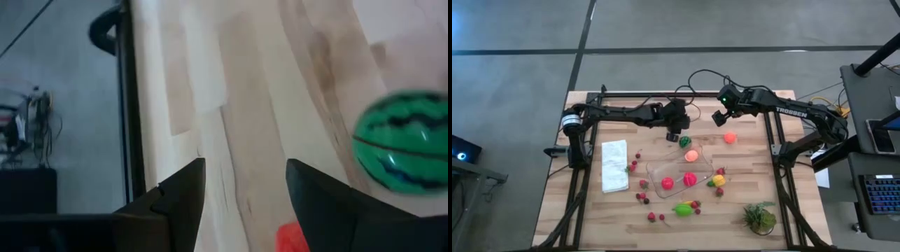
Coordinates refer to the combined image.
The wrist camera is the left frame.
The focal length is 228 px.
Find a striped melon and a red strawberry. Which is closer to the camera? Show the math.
Striped melon: pixel (401, 151), depth ≈ 12.2 cm
Red strawberry: pixel (294, 237), depth ≈ 16.1 cm
Comparison: 12.2 < 16.1
Answer: striped melon
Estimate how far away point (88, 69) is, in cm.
214.5
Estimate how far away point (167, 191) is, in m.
0.070
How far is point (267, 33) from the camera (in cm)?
23.0
